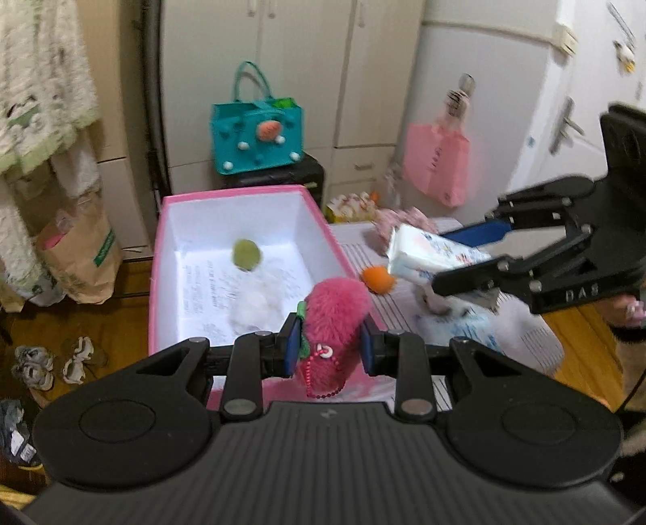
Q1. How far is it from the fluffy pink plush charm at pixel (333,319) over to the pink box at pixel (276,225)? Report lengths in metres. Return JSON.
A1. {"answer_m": 0.342}

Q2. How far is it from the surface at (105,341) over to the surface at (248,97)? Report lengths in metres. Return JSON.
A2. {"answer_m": 1.085}

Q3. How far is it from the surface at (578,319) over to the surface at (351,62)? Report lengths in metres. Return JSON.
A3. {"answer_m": 1.859}

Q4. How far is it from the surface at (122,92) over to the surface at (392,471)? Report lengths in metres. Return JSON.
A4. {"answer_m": 1.245}

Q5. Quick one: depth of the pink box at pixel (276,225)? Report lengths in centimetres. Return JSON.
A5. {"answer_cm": 46.3}

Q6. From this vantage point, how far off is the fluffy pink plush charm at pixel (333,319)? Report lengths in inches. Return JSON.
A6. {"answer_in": 5.4}

